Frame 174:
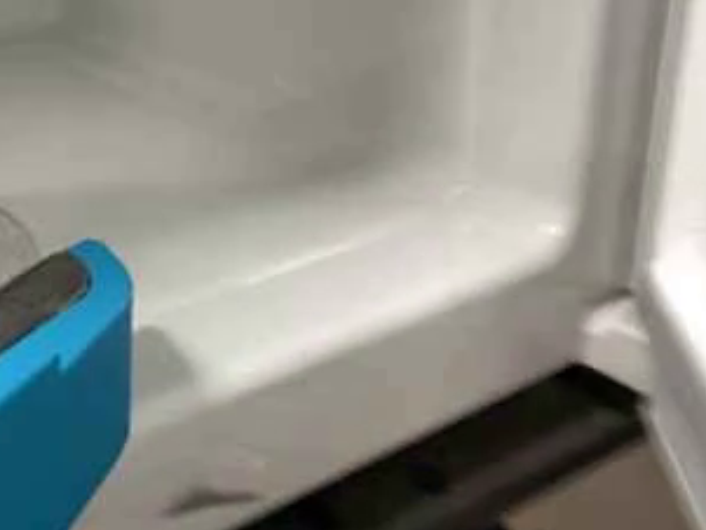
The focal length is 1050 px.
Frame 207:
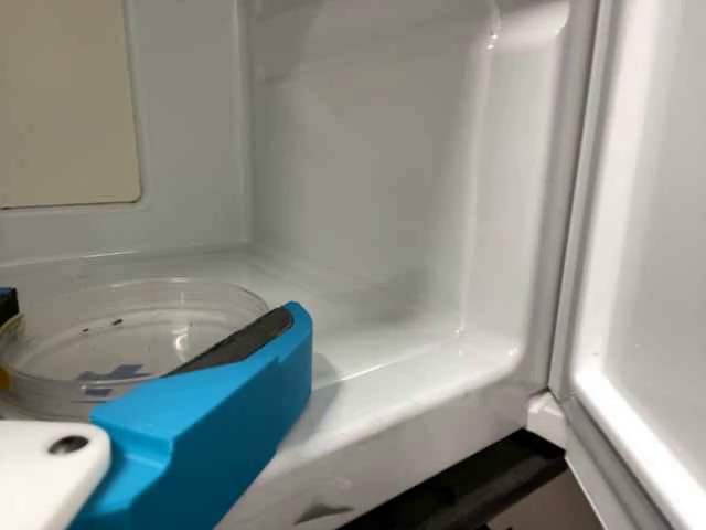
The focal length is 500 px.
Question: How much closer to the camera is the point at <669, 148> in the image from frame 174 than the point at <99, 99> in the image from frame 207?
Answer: 0.113 m

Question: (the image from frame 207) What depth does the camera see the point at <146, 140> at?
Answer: 0.365 m

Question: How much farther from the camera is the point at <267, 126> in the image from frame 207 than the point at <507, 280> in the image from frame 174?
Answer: 0.120 m

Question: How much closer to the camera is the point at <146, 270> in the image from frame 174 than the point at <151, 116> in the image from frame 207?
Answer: 0.122 m

